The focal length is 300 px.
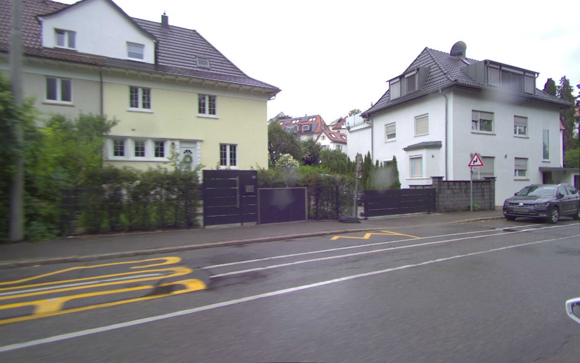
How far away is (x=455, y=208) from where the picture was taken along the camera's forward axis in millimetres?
16093

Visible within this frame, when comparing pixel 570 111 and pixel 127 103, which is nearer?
pixel 127 103

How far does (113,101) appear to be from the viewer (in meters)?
15.8

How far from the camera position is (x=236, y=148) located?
18.8m

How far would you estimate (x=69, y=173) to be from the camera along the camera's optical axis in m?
9.73

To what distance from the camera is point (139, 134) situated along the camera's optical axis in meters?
16.3

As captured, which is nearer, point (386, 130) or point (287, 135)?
point (386, 130)

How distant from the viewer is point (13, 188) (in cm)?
689

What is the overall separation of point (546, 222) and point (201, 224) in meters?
13.7

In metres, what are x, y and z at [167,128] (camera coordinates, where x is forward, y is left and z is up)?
(16.98, 7.13, 3.03)

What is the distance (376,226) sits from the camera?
10.6 meters

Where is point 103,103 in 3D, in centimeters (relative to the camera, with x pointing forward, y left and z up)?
(1561, 992, 403)

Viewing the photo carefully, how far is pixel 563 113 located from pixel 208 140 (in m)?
84.7

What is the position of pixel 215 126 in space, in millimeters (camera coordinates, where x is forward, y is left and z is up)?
(18214, 4710, 3370)

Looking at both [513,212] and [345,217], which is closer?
[345,217]

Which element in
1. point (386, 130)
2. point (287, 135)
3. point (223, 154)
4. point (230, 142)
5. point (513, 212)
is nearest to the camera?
point (513, 212)

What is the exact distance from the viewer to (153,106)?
16723 mm

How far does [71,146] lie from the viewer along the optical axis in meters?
10.1

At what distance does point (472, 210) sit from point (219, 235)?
13133mm

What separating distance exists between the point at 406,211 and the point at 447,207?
2818 millimetres

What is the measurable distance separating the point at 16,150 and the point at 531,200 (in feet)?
57.5

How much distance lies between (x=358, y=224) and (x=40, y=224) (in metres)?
9.24

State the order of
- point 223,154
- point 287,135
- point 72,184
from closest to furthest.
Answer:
point 72,184 → point 223,154 → point 287,135
